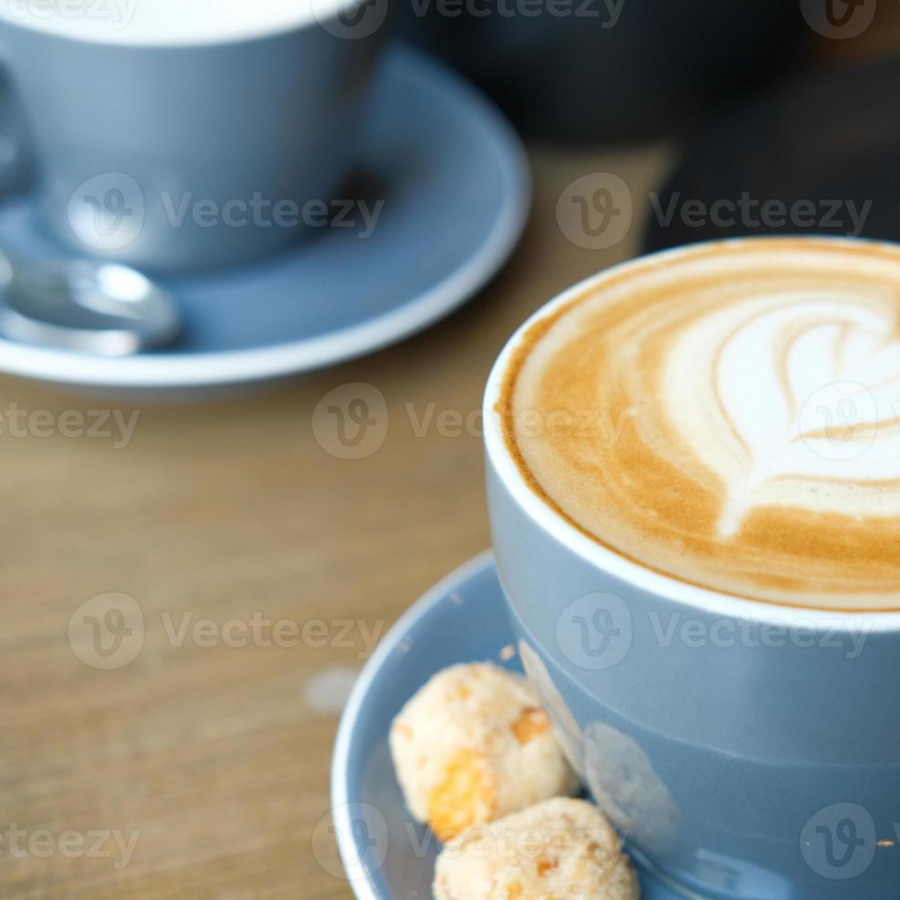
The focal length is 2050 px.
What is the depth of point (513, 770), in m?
0.27
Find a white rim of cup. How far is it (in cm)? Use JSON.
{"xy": [807, 613], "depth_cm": 23.1}
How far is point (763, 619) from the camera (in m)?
0.23
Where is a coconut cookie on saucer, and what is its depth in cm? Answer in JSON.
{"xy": [477, 749], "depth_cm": 27.2}
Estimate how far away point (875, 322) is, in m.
0.28
